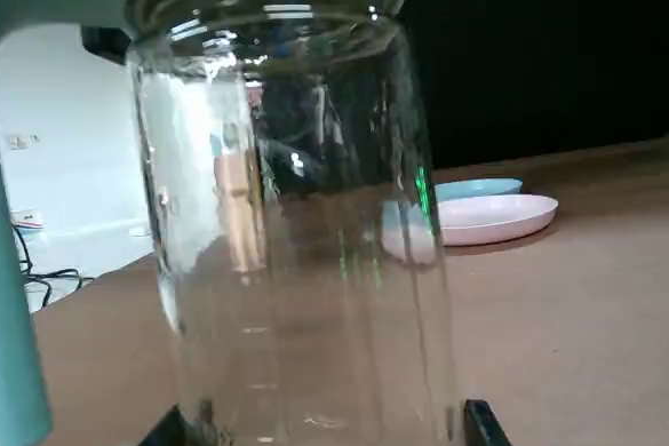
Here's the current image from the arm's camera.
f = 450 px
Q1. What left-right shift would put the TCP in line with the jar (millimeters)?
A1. left: 8 mm

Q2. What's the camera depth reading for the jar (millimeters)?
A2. about 103 mm

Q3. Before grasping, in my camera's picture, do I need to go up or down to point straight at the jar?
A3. up

